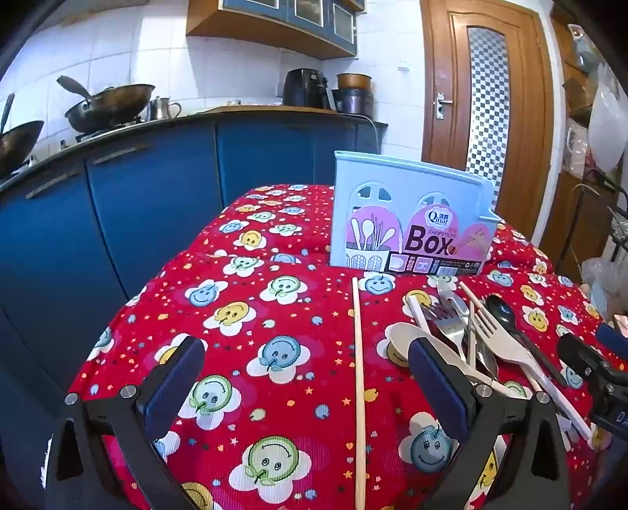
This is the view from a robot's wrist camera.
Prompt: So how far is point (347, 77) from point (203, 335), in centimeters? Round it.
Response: Estimated: 162 cm.

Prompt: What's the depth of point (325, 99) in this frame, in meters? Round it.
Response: 1.06 m.

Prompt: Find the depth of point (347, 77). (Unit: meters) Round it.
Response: About 1.15 m from the camera.

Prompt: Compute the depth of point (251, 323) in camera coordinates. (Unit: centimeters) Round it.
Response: Roughly 18 cm.

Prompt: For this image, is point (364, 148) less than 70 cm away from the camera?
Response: no

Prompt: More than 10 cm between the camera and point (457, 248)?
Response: yes

